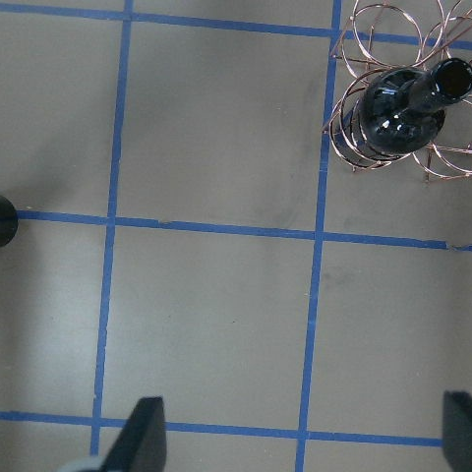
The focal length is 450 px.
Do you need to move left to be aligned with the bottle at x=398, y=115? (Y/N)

N

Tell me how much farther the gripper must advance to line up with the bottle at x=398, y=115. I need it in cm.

21cm

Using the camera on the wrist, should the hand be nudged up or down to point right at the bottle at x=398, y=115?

Up

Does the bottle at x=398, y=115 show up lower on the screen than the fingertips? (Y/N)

N

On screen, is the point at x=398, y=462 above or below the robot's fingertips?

Below

